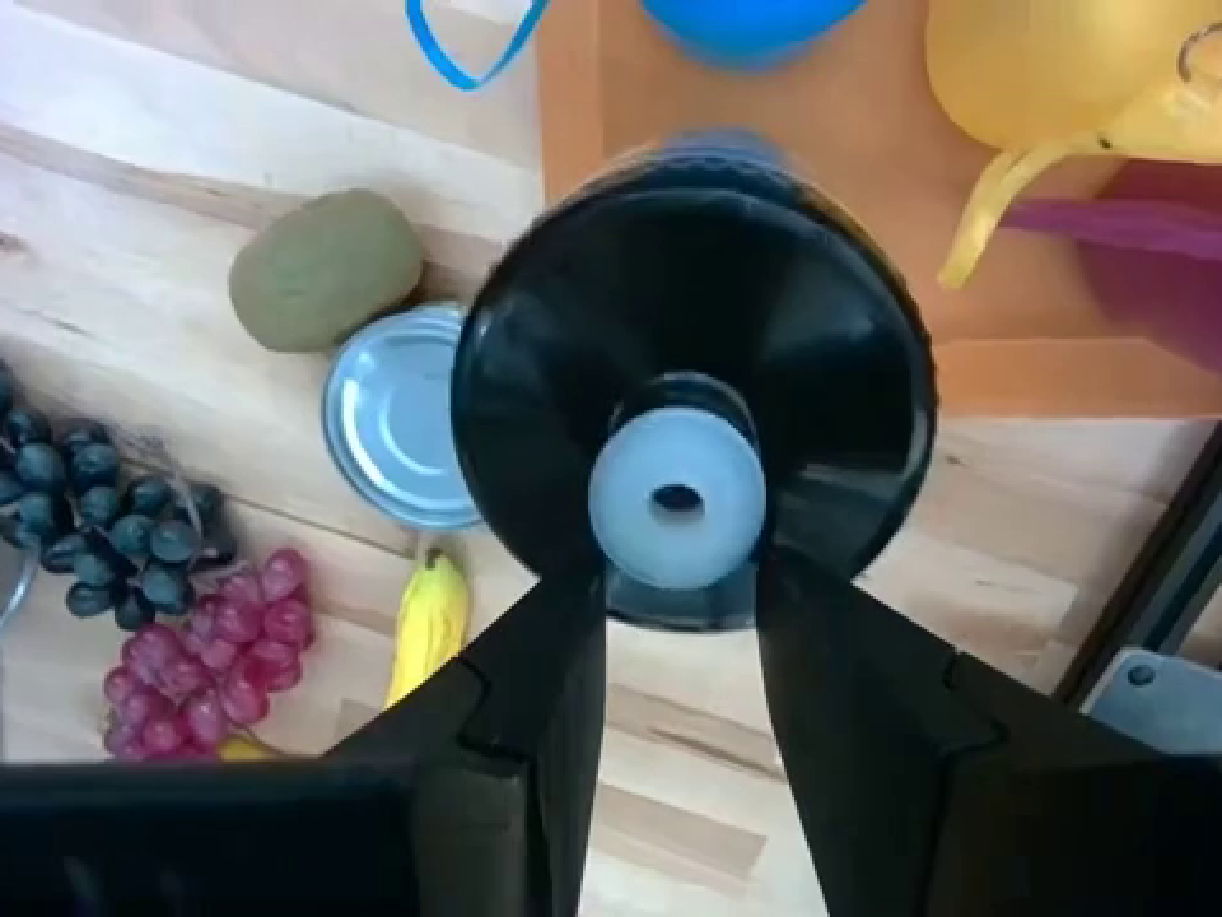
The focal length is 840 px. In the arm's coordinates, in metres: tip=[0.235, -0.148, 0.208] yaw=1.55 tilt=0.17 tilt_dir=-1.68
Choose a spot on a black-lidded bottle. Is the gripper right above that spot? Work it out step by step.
Black-lidded bottle: pixel (691, 419)
Where the gripper would land: (748, 309)
Offset right in the image ≈ -0.002 m
Offset up in the image ≈ 0.026 m (measured in the arm's xy plane; from this camera angle, the point appears below the landing spot)
Image right, in the arm's axes = (cos(yaw), sin(yaw)) = (cos(1.55), sin(1.55)) = (0.021, 1.000)
Image up, in the arm's axes = (-sin(yaw), cos(yaw)) = (-1.000, 0.021)
Move = offset right × image right + offset up × image up = -0.002 × (0.021, 1.000) + 0.026 × (-1.000, 0.021) = (-0.026, -0.001) m
Goal = tip + move = (0.235, -0.148) + (-0.026, -0.001) = (0.209, -0.149) m
Distance to move = √((-0.026)² + (-0.001)²) = 0.026 m
Lined up (within 0.02 m)? 0.026 ≥ 0.02, so no
